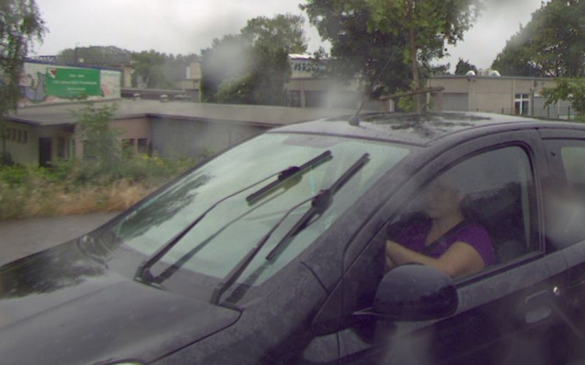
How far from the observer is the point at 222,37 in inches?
2851

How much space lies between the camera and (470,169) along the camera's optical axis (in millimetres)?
3911

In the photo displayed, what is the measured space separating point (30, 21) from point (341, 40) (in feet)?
55.1

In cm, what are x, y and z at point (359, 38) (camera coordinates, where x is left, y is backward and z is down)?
(-382, -4006, -780)

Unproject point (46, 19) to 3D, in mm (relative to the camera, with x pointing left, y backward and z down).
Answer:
(11144, -34165, -7259)

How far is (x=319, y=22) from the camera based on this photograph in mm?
42774

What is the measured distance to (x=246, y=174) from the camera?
326 centimetres

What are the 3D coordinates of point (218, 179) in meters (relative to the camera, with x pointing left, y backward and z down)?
(0.31, -3.18, -0.02)

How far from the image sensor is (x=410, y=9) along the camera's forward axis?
40.7 ft

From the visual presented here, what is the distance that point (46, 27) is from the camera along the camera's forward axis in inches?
1346

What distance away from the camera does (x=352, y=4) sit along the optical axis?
1208 centimetres

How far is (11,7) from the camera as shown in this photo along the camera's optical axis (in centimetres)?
3672

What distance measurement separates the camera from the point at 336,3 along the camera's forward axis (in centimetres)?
1310
